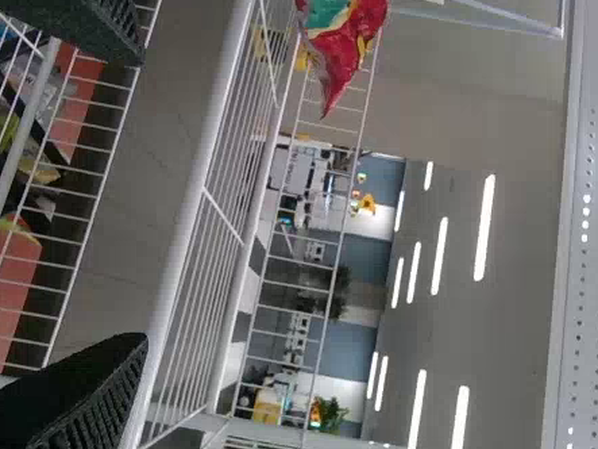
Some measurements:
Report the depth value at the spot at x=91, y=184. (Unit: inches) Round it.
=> 24 in or so.
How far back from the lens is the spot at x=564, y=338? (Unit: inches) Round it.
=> 22 in or so.
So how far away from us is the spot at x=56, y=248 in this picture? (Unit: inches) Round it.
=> Roughly 24 in.
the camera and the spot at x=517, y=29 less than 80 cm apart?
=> No
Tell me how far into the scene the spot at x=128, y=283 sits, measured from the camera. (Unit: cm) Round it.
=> It's roughly 76 cm from the lens.
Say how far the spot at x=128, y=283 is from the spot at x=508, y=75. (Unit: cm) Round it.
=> Just about 144 cm.
